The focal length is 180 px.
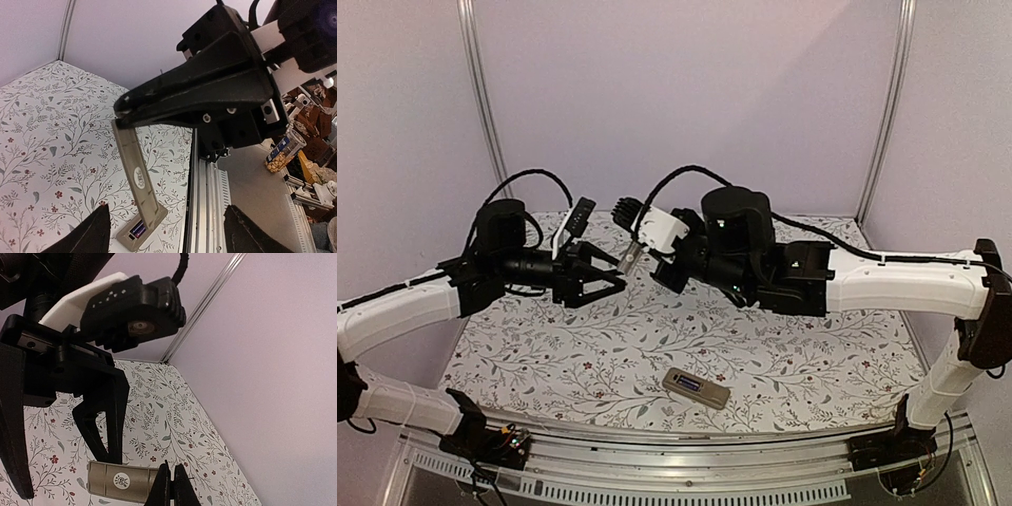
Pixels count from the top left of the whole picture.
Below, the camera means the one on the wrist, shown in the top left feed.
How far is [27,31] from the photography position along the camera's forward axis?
46.5 centimetres

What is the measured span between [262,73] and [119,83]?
78.6 cm

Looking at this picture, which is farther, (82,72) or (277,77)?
(82,72)

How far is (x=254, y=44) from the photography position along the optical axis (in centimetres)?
10.4

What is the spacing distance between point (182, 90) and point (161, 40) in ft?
2.264

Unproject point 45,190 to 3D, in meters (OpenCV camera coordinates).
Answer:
(-0.252, 0.138, 0.299)

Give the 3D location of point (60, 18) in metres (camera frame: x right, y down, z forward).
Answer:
(-0.480, -0.473, 0.615)

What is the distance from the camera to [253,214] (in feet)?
1.542

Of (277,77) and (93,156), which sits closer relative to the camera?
(277,77)

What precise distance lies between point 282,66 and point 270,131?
0.046 metres

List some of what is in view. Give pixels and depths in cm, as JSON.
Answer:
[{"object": "flat tan panel", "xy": [138, 176], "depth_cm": 8.0}]

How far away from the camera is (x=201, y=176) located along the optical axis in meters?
0.525

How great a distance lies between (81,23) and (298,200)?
1276mm

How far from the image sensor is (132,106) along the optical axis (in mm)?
77

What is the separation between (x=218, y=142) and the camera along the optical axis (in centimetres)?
13.4

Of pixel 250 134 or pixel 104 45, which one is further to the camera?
pixel 104 45

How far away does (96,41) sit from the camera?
71.8 cm

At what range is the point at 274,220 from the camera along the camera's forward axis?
1.558 ft
